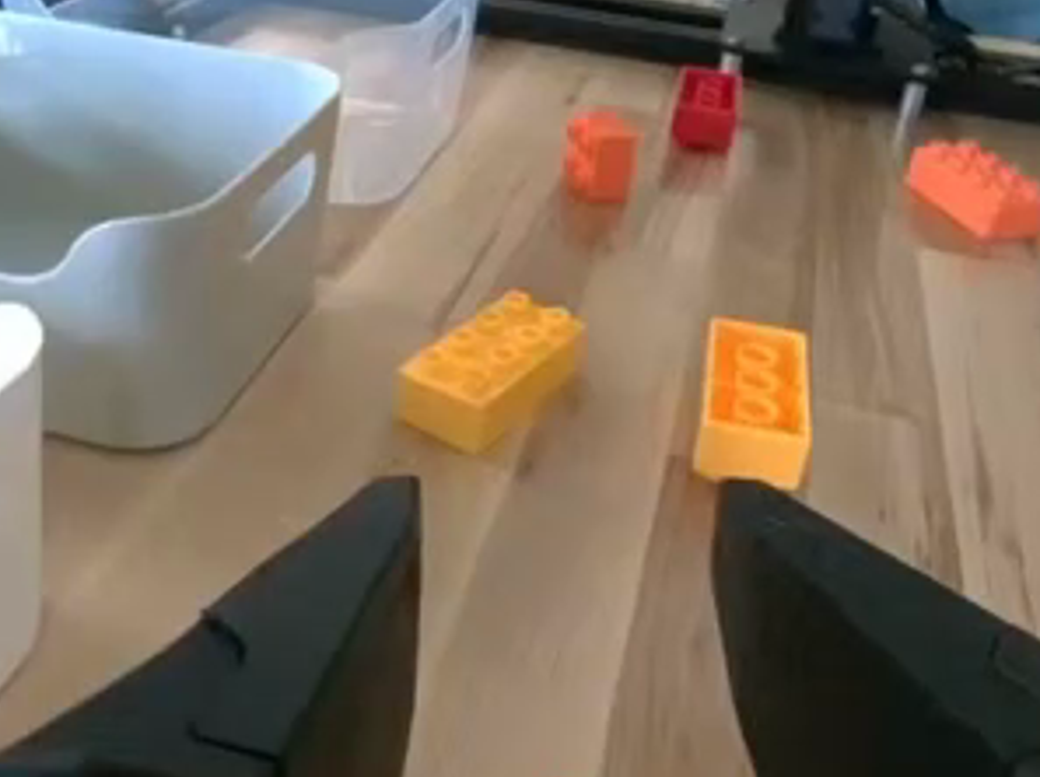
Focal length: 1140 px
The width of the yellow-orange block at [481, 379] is 38 millimeters.
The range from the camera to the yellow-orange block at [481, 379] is 347 millimeters.
